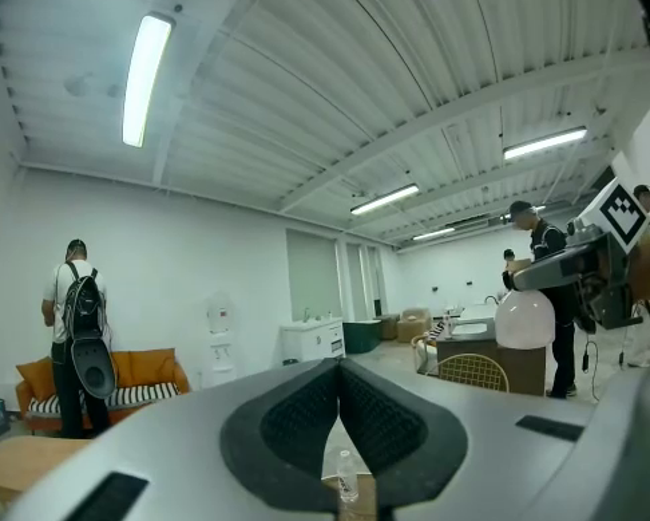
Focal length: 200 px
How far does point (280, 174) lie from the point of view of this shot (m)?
2.733 meters
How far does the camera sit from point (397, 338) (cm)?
439.5 centimeters
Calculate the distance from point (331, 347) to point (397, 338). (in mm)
1955 millimeters
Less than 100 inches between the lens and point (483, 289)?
no
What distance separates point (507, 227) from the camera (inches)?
177.5 inches
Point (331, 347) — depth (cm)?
330.8 centimeters
